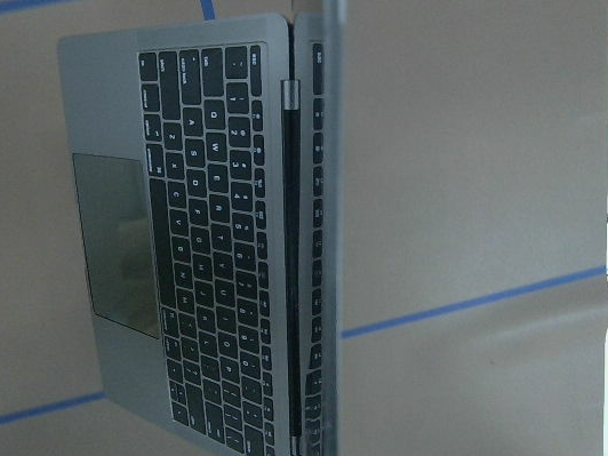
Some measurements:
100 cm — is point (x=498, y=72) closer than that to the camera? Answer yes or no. Yes.
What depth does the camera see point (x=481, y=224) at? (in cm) 57.8 cm.
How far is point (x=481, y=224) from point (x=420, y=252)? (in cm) 7.2 cm.
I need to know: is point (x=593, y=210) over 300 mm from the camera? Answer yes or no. Yes.
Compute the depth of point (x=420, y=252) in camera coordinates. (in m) 0.575 m.
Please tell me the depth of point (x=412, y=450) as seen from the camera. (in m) 0.657 m.
